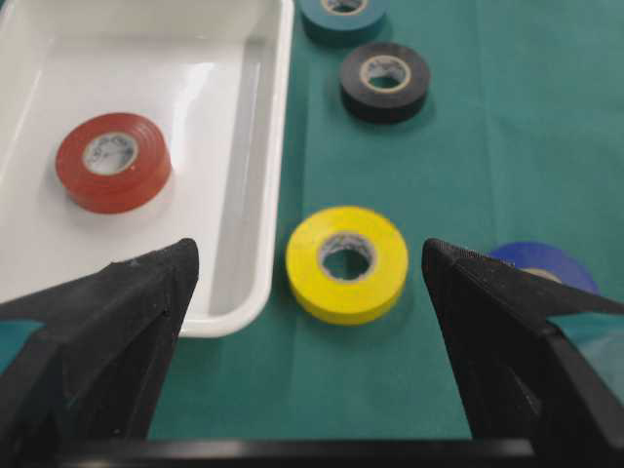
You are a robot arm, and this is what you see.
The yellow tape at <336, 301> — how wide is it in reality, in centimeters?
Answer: About 7.4 centimeters.
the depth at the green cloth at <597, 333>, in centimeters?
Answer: About 9.6 centimeters.
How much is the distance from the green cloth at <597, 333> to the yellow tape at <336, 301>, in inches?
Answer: About 10.7 inches.
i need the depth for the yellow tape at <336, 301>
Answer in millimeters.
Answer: About 366 millimeters.
